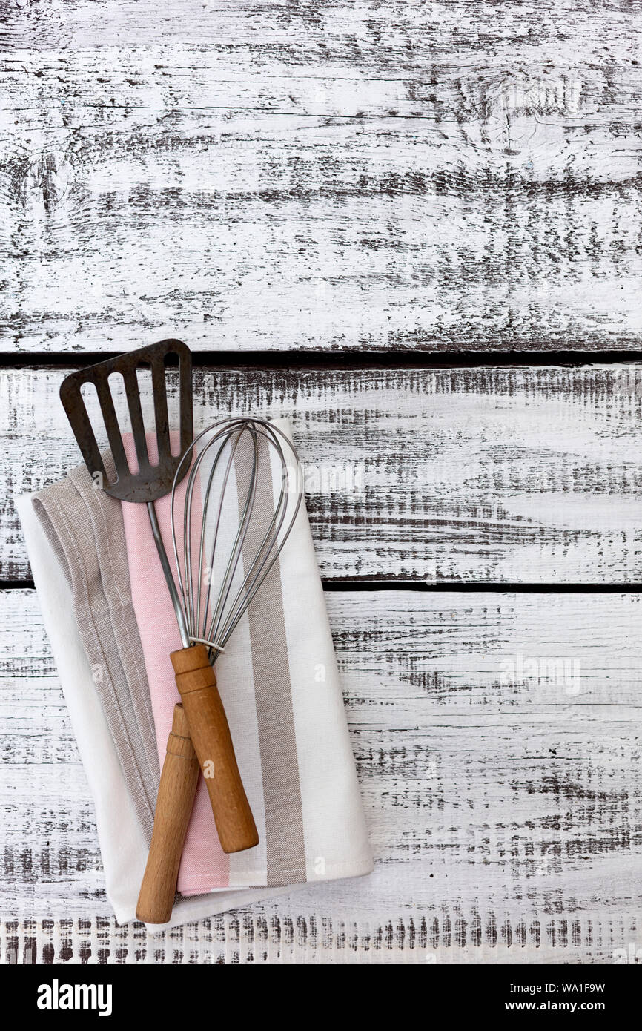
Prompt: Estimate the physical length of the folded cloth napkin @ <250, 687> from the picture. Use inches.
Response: Roughly 10.6 inches.

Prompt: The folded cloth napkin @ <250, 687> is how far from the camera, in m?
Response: Roughly 0.585 meters.

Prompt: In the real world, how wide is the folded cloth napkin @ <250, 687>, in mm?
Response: Roughly 159 millimeters.

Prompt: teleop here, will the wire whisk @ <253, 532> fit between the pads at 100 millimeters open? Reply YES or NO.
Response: YES.

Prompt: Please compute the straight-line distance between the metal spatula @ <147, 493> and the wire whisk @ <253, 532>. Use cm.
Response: Roughly 6.5 centimeters.

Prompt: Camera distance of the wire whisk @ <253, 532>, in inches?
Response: Roughly 23.3 inches.

